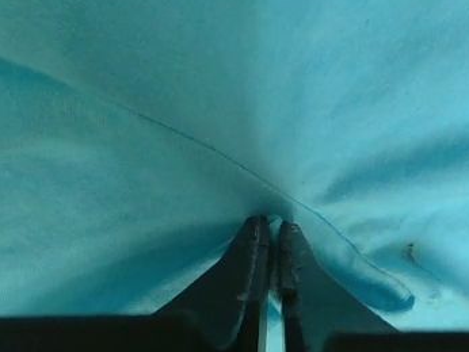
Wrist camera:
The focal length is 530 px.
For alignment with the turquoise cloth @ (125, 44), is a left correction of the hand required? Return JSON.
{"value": true}
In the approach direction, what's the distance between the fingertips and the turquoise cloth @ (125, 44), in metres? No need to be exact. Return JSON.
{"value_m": 0.01}
